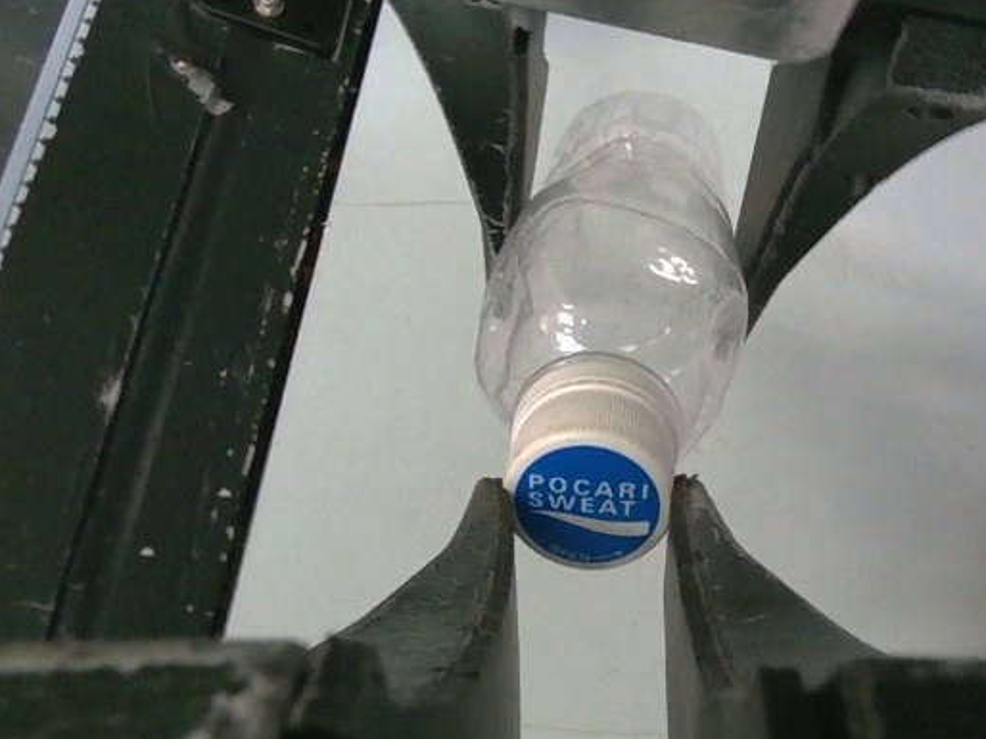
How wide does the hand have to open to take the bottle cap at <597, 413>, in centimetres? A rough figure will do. 3 centimetres
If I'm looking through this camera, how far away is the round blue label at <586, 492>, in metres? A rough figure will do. 0.13 metres
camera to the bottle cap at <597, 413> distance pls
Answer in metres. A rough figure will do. 0.14 metres
